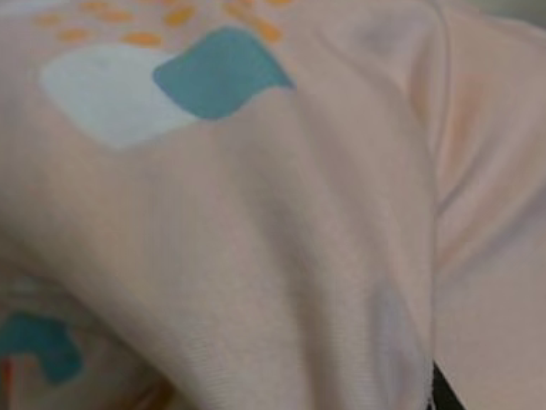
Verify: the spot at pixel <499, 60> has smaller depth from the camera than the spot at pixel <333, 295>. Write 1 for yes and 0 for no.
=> 0
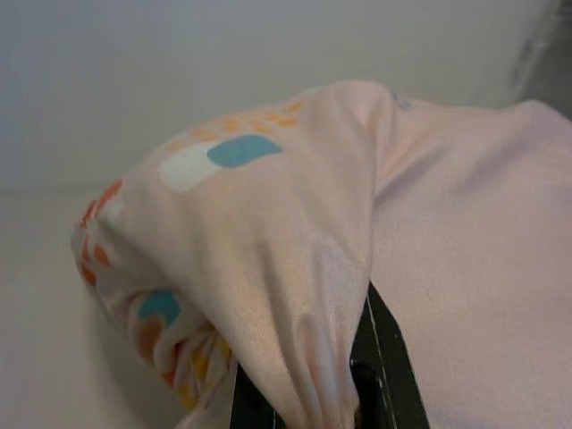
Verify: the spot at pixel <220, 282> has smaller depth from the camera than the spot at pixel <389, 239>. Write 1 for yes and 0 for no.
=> 1
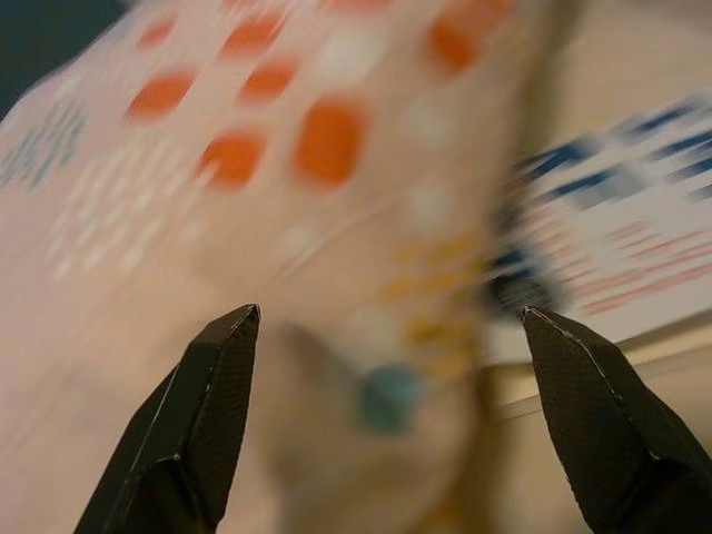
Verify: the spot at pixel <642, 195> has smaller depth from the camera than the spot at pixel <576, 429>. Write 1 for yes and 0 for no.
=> 0
